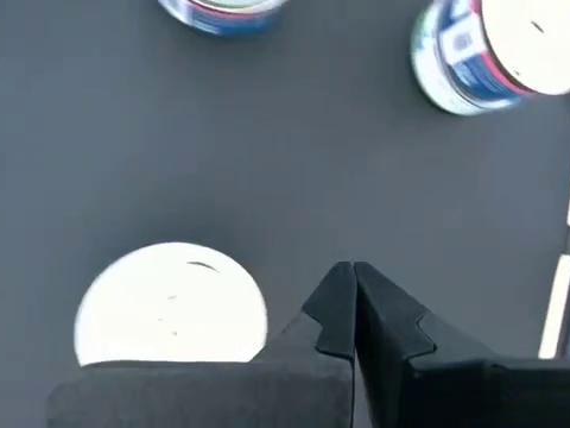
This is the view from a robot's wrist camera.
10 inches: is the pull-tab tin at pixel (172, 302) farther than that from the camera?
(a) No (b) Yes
(a)

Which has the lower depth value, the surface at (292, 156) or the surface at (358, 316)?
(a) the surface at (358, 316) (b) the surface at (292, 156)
(a)

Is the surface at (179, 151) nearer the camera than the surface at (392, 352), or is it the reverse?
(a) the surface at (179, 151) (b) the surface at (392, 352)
(b)

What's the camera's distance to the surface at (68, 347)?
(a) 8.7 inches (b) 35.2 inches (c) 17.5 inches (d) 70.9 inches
(a)

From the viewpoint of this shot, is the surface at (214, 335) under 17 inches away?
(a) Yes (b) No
(a)

